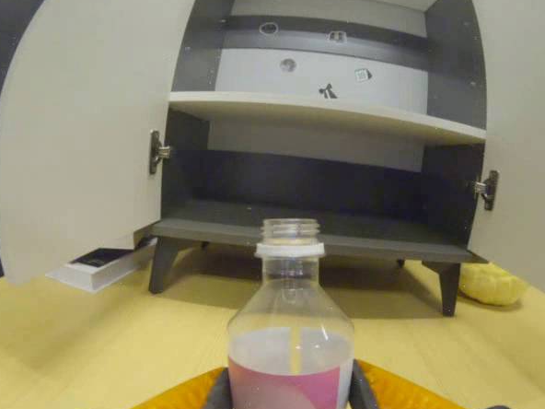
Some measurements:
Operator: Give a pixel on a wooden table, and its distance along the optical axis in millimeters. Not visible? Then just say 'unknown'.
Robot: (59, 345), 259 millimeters
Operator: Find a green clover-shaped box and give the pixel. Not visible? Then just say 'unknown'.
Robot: unknown
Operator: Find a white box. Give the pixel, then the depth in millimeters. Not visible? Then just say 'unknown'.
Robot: (97, 264), 434 millimeters
